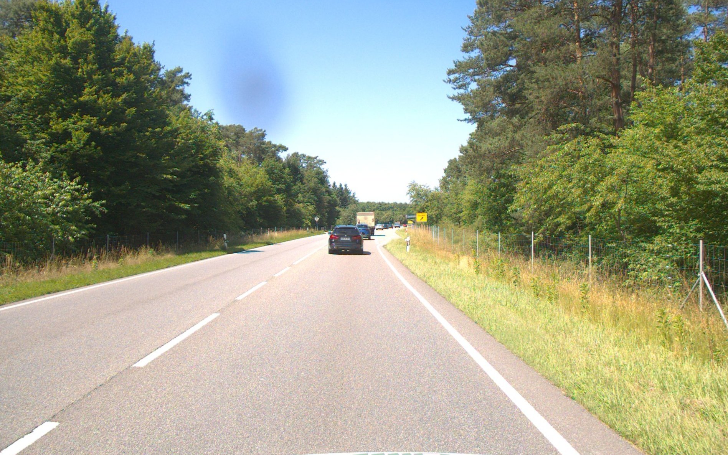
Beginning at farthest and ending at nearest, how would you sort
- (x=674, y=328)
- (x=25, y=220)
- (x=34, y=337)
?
(x=25, y=220) > (x=34, y=337) > (x=674, y=328)

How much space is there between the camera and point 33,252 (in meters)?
22.3

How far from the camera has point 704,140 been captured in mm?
17500

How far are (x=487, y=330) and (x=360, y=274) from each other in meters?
10.7

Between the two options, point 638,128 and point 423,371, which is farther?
point 638,128

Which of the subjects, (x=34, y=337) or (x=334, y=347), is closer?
(x=334, y=347)

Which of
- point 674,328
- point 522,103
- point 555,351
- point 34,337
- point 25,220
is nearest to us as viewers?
point 555,351

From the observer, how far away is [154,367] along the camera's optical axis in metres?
6.67

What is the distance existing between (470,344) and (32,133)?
1067 inches

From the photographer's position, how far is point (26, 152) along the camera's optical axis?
77.8 ft

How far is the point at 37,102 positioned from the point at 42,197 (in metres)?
8.01

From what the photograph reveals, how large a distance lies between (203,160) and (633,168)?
31.5m

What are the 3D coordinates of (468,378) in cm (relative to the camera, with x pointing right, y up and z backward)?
(107, -148, -636)

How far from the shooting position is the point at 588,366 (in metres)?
6.29

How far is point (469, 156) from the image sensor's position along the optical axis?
33.0 metres

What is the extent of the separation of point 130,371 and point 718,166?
14.0 m

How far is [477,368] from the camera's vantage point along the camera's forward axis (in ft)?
22.2

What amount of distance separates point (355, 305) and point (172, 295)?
13.5ft

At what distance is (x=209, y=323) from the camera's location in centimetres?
964

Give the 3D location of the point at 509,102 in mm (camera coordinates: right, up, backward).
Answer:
(8986, 7332, -38036)

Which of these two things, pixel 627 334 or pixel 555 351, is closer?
pixel 555 351

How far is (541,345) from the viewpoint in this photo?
7475 millimetres

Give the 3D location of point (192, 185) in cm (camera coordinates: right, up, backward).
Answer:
(-1144, 264, -4147)
